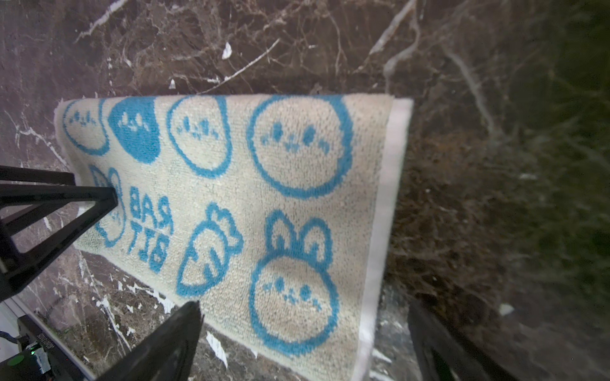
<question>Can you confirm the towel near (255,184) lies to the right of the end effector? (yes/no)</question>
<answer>no</answer>
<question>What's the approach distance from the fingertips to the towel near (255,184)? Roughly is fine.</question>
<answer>4 centimeters</answer>
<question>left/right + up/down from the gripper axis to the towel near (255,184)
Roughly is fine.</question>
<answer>left: 2 centimeters, up: 4 centimeters</answer>
